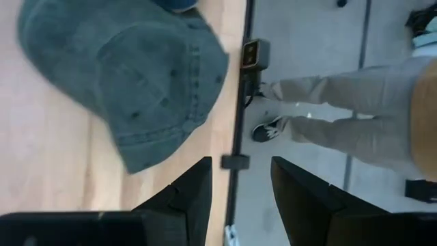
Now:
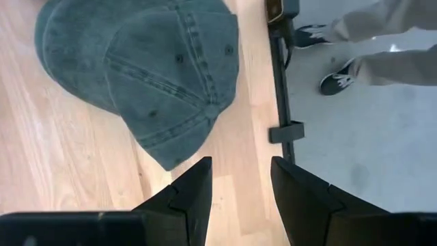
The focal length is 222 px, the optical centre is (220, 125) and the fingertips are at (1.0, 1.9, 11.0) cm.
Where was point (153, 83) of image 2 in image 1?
[145, 86]
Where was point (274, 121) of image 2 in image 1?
[227, 150]
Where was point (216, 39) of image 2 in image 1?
[212, 67]
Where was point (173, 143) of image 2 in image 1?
[146, 148]
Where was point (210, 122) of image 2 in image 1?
[185, 135]
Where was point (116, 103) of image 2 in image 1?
[102, 96]
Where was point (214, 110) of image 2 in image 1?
[190, 125]
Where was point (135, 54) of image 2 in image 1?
[137, 56]
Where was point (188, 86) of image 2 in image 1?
[174, 99]
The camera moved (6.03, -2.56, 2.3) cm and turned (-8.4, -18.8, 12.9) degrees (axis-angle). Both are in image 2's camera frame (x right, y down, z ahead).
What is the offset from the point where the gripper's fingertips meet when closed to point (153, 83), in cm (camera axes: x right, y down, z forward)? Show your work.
Match in image 1: (145, 86)
Lens distortion: small
With the camera's turn undone = (145, 86) rotated by (8.4, 18.8, -12.9) degrees = (209, 64)
Disparity in x = 209 - 153 = 56 px
Pixels from centre = 209 - 220 = -11 px
Depth = (focal length * move right - pixels from centre * move ahead) / disparity = (222 * 6.03 - (-11) * 2.3) / 56 = (1338.66 - (-25.3)) / 56 = 1363.96 / 56 = 24.4 cm
Right of the camera = (x - centre x) * depth / focal length = (153 - 220) * 24.4 / 222 = -7.4 cm
Down from the camera = (y - centre y) * depth / focal length = (83 - 125) * 24.4 / 222 = -4.6 cm
From the fingertips = (right, down, depth) - fingertips = (-7.4, -4.6, 24.4) - (1.0, 1.9, 11.0) = (-8.4, -6.5, 13.4) cm
Between the fingers? no
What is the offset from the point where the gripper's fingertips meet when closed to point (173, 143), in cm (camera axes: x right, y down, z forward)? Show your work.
Match in image 1: (146, 148)
Lens distortion: small
With the camera's turn undone = (146, 148) rotated by (8.4, 18.8, -12.9) degrees = (224, 122)
Disparity in x = 224 - 173 = 51 px
Pixels from centre = 224 - 220 = 4 px
Depth = (focal length * move right - pixels from centre * move ahead) / disparity = (222 * 6.03 - 4 * 2.3) / 51 = (1338.66 - 9.2) / 51 = 1329.46 / 51 = 26.1 cm
Right of the camera = (x - centre x) * depth / focal length = (173 - 220) * 26.1 / 222 = -5.5 cm
Down from the camera = (y - centre y) * depth / focal length = (143 - 125) * 26.1 / 222 = 2.1 cm
From the fingertips = (right, down, depth) - fingertips = (-5.5, 2.1, 26.1) - (1.0, 1.9, 11.0) = (-6.5, 0.2, 15.1) cm
Between the fingers? no
